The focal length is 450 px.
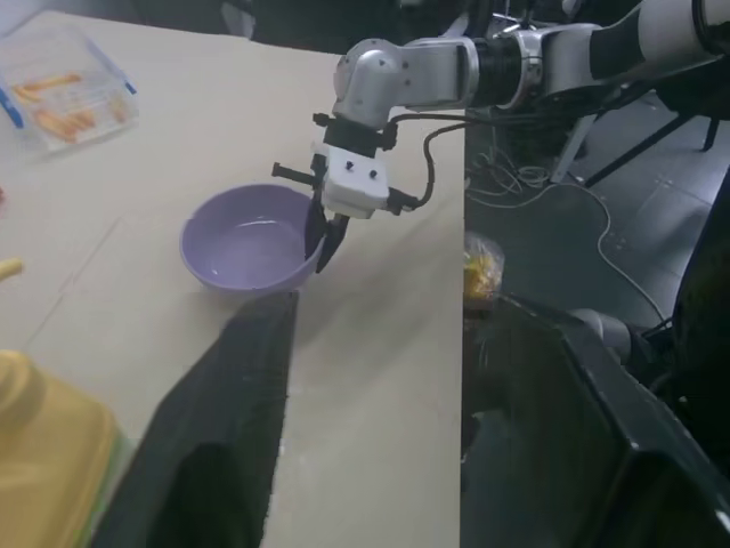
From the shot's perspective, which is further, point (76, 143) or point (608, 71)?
point (76, 143)

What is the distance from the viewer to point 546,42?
373 millimetres

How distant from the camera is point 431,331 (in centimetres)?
42.8

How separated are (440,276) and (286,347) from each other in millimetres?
403

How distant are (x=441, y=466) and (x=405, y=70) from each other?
31.1cm

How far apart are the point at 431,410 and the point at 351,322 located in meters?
0.110

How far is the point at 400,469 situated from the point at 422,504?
0.029m

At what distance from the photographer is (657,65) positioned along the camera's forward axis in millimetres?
322

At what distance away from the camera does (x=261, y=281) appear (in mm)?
411

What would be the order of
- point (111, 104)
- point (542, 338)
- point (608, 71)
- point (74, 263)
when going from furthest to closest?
point (111, 104) → point (74, 263) → point (608, 71) → point (542, 338)

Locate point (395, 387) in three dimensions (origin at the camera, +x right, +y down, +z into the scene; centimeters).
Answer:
(2.6, 9.8, 39.0)

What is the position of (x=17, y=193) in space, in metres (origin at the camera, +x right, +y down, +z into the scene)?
(-0.414, -0.096, 0.529)

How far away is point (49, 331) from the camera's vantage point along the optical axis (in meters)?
0.418

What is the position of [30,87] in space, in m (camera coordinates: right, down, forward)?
(-0.490, -0.274, 0.650)

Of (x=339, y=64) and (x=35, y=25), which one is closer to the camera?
(x=339, y=64)

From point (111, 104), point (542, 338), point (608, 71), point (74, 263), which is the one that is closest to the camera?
point (542, 338)

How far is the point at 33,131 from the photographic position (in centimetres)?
59.5

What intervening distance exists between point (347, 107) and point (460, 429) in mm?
276

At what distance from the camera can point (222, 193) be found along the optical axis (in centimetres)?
43.0

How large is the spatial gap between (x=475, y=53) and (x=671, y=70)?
14.2 centimetres

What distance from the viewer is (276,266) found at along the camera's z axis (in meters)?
0.420

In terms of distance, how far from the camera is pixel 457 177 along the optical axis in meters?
0.568

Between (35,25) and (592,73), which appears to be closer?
(592,73)
